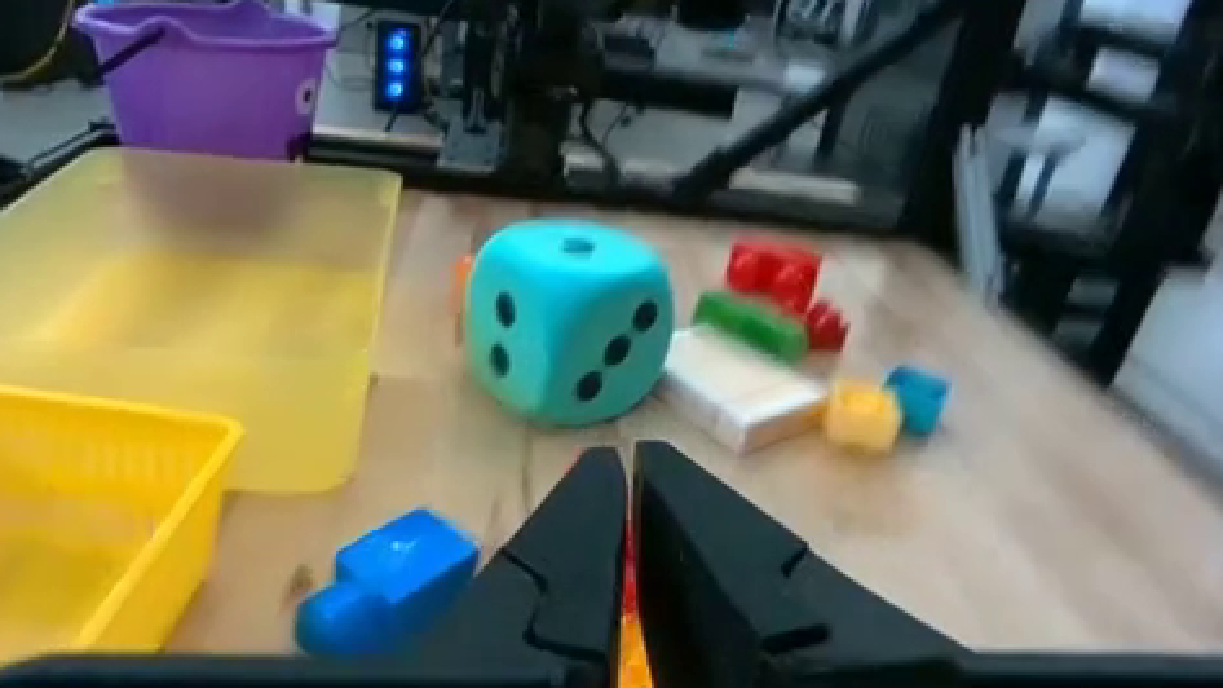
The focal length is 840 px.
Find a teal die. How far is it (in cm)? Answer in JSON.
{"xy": [570, 311], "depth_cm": 37.7}
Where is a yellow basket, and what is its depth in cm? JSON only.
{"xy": [166, 283], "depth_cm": 50.3}
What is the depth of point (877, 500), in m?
0.391
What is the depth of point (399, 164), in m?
0.728
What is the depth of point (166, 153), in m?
0.518
